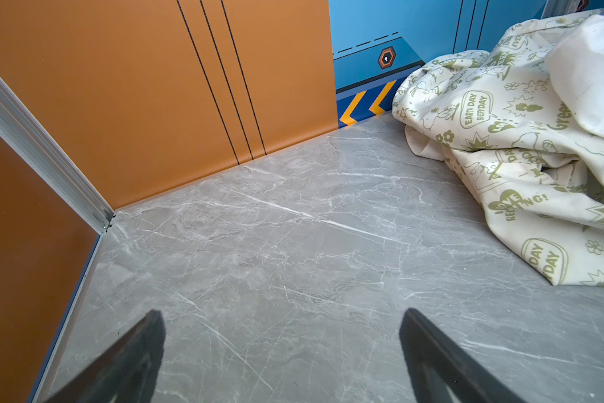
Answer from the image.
| the cream printed cloth near (552,179) along-axis offset from the gripper tips | 18.7 centimetres |
